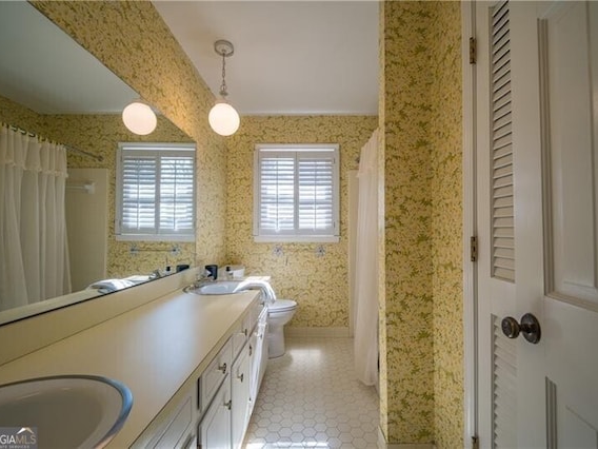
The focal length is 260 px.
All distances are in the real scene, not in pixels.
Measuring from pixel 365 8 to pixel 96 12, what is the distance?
4.78ft

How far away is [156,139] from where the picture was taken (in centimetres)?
172

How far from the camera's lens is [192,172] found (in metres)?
2.12

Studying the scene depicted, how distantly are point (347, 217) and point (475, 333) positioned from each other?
6.91ft

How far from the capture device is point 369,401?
6.11 ft

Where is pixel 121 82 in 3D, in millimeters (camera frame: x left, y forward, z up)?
(905, 1359, 726)

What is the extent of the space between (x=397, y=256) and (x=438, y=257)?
0.20 metres

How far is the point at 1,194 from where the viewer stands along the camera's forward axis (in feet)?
2.78

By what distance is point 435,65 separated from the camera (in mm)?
1304

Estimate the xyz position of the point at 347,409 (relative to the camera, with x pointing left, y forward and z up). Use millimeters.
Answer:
(-346, 1777, -1285)

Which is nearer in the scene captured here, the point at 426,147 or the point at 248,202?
the point at 426,147

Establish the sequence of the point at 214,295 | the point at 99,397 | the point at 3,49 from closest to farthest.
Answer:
the point at 99,397 < the point at 3,49 < the point at 214,295

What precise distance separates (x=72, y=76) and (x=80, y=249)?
0.74 metres

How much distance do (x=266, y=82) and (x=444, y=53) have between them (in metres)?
1.65

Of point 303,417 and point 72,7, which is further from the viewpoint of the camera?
point 303,417

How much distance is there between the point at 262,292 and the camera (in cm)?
191

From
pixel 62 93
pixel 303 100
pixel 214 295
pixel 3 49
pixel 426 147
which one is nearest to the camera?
pixel 3 49

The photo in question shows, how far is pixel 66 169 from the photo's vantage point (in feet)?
3.58

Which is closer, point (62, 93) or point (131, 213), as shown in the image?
point (62, 93)

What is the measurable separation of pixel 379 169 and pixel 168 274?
5.07 ft

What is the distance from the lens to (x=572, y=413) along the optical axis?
1.90 ft

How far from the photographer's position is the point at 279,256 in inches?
121

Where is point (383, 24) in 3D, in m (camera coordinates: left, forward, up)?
(-0.46, 1.36, 1.06)
